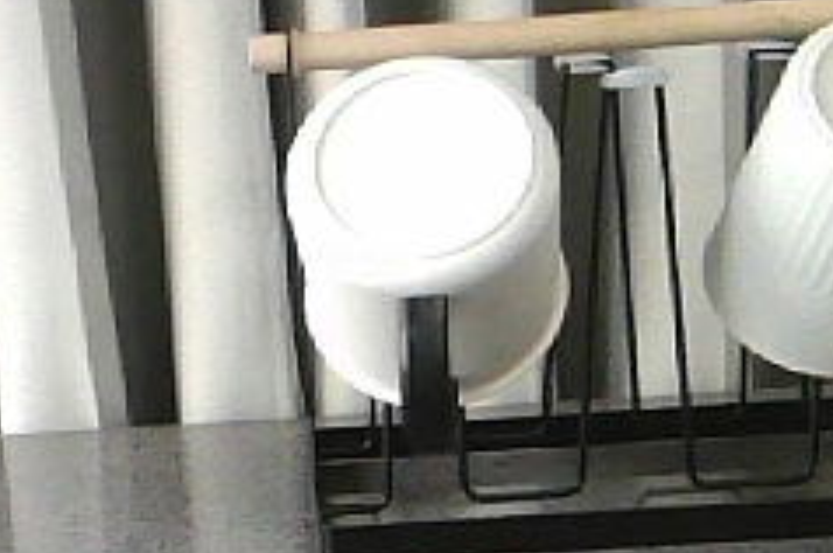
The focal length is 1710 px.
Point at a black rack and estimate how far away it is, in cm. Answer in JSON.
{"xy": [782, 460], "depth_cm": 66.2}
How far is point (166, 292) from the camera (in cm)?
80.8
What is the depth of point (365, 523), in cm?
59.8
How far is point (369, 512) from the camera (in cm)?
62.2
